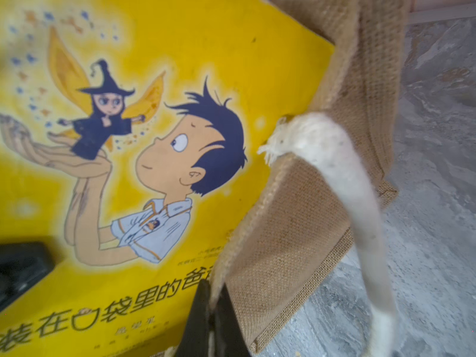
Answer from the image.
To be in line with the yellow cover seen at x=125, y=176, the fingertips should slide 0.031m to the left.
